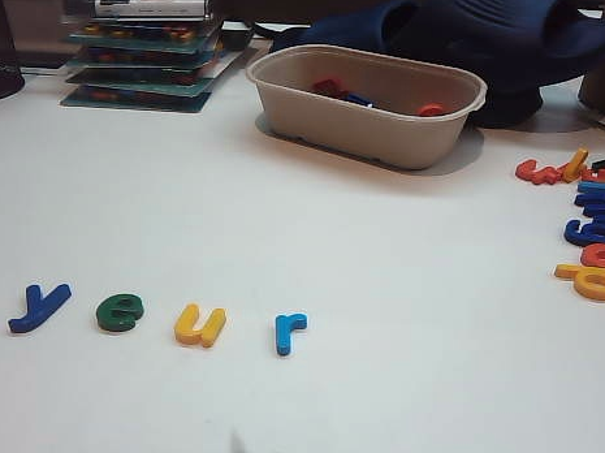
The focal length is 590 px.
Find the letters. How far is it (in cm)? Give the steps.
Position in the image: (120, 314)
Opposite edges: (96, 312), (143, 312)
Size in pixels = 143 - 96 = 47 px
Physical size ≈ 2.4 cm
Distance = focal length * physical size / size in pixels = 590 * 2.4 / 47 = 30.1 cm
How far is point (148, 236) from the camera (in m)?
0.374
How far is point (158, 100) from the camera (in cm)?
55.3
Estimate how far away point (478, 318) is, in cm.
31.5
